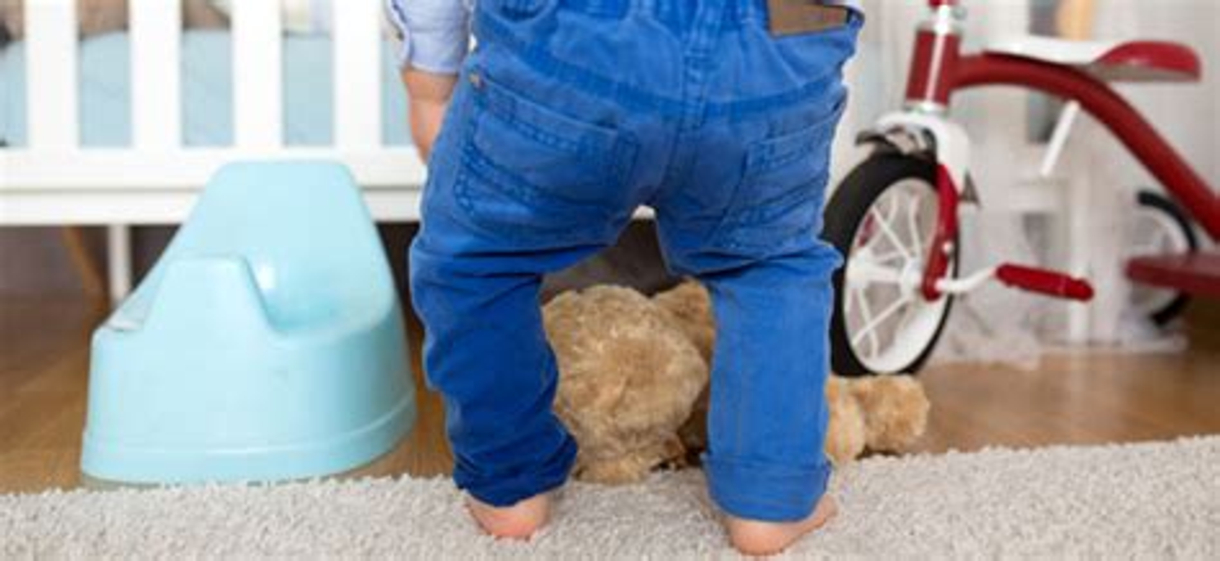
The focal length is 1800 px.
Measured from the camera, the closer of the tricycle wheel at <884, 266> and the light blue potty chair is the light blue potty chair.
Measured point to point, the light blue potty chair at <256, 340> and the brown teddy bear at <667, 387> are 0.4 meters apart.
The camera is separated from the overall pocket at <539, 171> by 1.3 meters.
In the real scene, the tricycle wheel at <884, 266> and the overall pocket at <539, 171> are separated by 0.8 meters, point to point.
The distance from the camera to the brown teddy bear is 1.5 meters.
